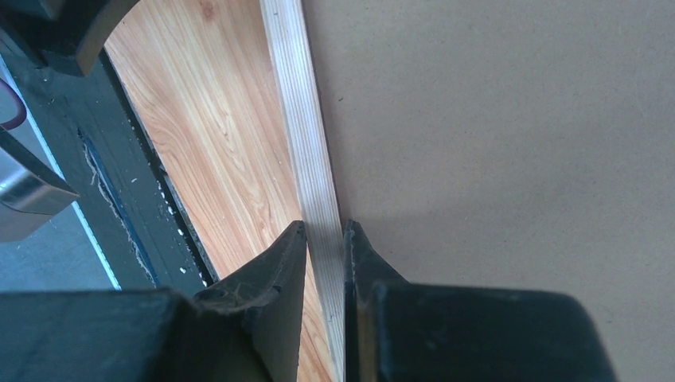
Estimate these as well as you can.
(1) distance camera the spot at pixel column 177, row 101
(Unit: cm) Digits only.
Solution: 30.7
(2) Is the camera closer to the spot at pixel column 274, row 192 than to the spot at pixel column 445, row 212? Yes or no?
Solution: No
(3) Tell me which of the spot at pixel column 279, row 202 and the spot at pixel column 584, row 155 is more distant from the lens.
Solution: spot at pixel column 279, row 202
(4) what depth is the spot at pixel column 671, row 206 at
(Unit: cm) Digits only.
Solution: 18.1
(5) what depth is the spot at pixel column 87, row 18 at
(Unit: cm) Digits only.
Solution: 11.6
